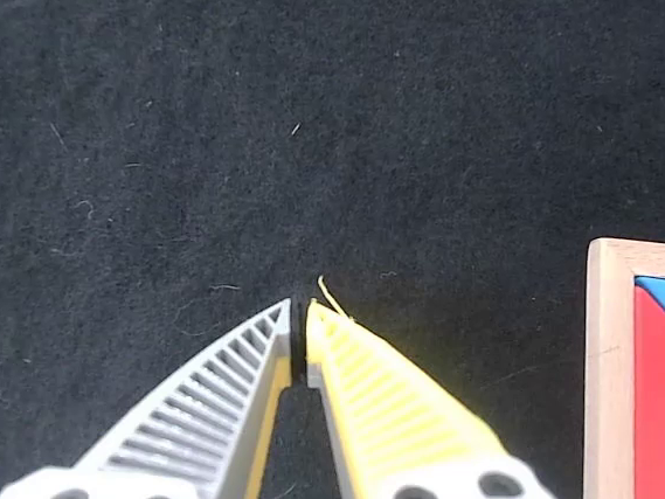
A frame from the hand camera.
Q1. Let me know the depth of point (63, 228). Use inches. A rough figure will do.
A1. 6 in or so.

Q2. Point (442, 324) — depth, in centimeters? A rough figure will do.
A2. It's 15 cm away.

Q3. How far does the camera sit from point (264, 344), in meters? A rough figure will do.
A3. It's 0.11 m away.

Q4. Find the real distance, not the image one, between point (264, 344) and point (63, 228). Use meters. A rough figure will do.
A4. Roughly 0.09 m in a straight line.

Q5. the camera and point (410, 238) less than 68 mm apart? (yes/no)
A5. No

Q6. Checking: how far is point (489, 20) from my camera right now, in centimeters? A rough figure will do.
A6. Depth: 17 cm.

